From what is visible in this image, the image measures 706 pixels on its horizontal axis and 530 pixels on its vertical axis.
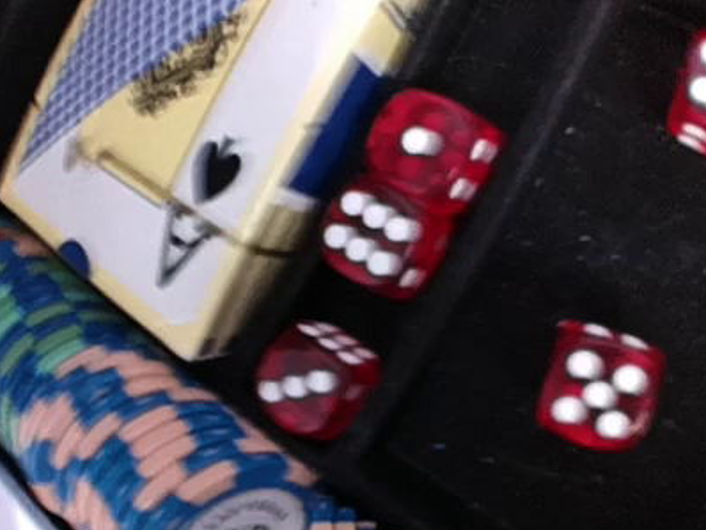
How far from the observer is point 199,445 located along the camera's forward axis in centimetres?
9.4

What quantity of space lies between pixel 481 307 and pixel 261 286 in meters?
0.04

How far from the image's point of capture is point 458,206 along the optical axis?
0.308 ft

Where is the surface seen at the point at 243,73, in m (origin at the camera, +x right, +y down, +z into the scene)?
(-0.018, -0.031, 0.094)

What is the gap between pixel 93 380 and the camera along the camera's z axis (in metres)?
0.10

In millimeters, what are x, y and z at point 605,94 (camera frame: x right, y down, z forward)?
(42, -29, 92)

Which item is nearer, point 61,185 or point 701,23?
point 701,23

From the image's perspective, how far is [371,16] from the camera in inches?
3.47

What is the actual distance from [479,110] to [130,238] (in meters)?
0.07

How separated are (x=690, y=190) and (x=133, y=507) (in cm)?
10.4

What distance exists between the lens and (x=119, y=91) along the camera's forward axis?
10.4 centimetres

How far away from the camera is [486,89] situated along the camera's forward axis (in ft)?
0.33

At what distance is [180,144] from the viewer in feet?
0.32

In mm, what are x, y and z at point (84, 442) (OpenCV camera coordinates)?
(-46, 30, 93)

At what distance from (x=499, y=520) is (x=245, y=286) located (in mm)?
61

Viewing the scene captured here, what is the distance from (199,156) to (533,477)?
0.258 feet

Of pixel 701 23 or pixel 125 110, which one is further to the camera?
pixel 125 110

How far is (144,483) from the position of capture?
90mm

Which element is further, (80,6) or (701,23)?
(80,6)

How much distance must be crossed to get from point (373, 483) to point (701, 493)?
5.7 centimetres

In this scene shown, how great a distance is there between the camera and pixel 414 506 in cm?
9.6
